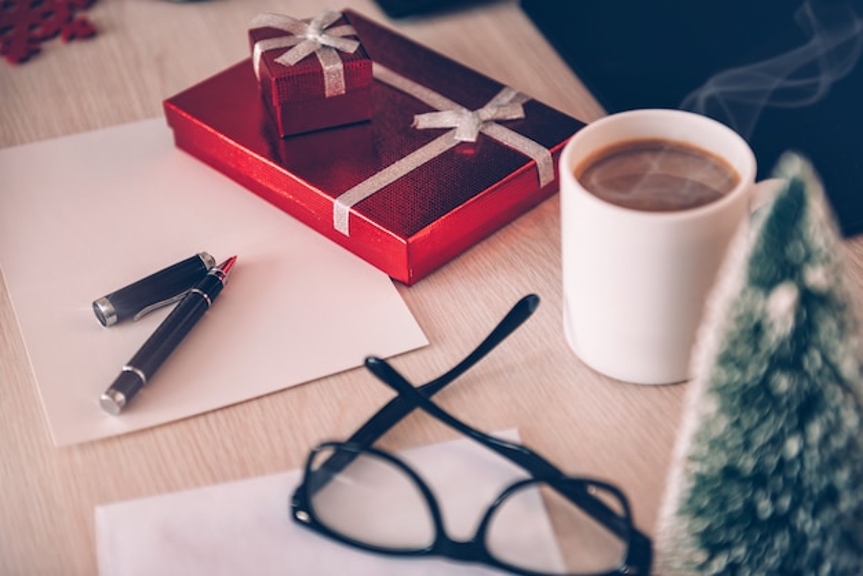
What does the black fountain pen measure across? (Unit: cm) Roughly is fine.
Around 1 centimetre.

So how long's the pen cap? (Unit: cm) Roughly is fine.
Around 6 centimetres.

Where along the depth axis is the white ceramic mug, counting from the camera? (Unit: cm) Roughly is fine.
Around 58 centimetres.

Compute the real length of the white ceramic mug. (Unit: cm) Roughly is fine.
Around 11 centimetres.

